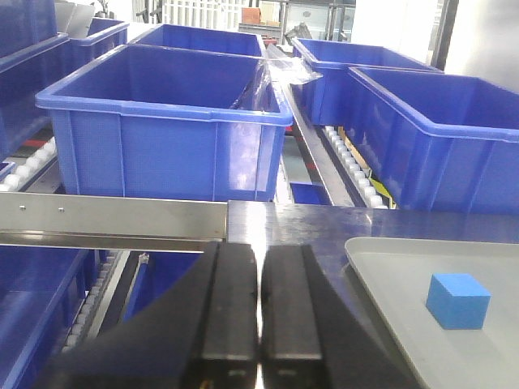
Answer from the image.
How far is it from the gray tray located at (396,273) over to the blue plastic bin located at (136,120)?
38 cm

